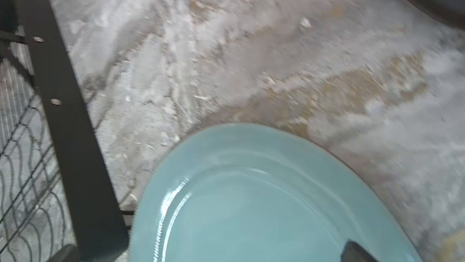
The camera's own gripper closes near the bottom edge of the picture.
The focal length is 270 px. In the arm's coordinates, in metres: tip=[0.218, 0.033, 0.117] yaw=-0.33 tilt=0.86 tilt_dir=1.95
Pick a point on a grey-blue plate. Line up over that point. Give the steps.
Grey-blue plate: pixel (252, 208)
Where the gripper would land: (300, 205)
Offset right in the image ≈ -0.036 m
Offset up in the image ≈ -0.006 m
Image right, in the arm's axes = (cos(yaw), sin(yaw)) = (cos(-0.33), sin(-0.33)) = (0.946, -0.324)
Image up, in the arm's axes = (-sin(yaw), cos(yaw)) = (0.324, 0.946)
Move = offset right × image right + offset up × image up = -0.036 × (0.946, -0.324) + (-0.006) × (0.324, 0.946) = (-0.036, 0.006) m
New position = tip + move = (0.218, 0.033) + (-0.036, 0.006) = (0.182, 0.039) m
Length of the move = √((-0.036)² + 0.006²) = 0.036 m
Lined up to begin with (within 0.02 m)? 0.036 ≥ 0.02, so no
